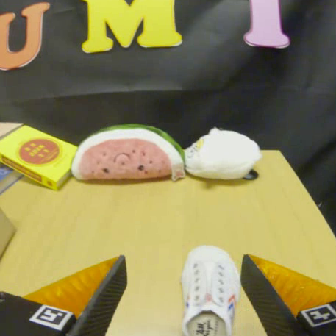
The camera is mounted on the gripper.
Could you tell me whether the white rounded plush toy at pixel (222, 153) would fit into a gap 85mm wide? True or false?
False.
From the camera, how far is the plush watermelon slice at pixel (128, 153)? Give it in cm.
Close to 56.6cm.
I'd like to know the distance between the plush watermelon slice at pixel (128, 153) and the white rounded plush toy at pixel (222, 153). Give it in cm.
Somewhere around 22.6cm.
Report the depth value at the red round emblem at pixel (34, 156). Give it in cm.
Roughly 58.1cm.
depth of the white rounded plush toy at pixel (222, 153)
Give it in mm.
Estimated at 554mm.
